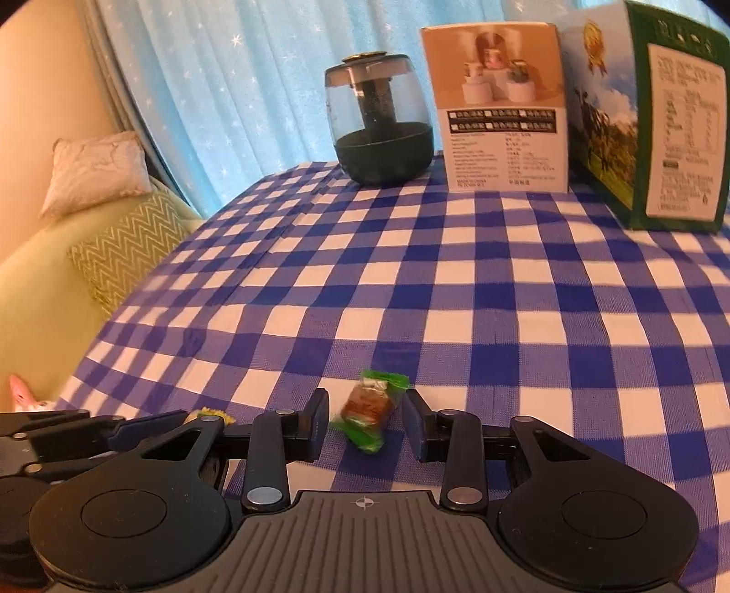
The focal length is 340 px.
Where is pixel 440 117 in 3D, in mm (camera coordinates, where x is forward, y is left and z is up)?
(297, -78, 199)

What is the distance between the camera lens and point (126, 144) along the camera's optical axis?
0.931 metres

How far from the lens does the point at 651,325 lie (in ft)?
0.511

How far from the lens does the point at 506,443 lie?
84 mm

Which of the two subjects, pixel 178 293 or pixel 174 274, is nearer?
pixel 178 293

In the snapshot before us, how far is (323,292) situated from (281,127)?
71.1 centimetres

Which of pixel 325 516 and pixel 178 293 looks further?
pixel 178 293

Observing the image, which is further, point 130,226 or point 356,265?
point 130,226

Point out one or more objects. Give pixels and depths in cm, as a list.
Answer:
- green-wrapped candy (368, 411): 15.9 cm

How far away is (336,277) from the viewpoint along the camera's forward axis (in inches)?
10.55

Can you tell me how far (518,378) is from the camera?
0.537ft

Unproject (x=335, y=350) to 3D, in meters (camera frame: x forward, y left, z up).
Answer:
(0.210, 0.017, -0.021)

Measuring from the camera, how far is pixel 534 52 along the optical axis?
0.213 m

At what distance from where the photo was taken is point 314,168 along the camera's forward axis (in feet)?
1.776

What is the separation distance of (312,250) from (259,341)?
11.4cm

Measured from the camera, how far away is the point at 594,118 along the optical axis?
0.236m

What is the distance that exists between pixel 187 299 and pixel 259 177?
0.766 metres
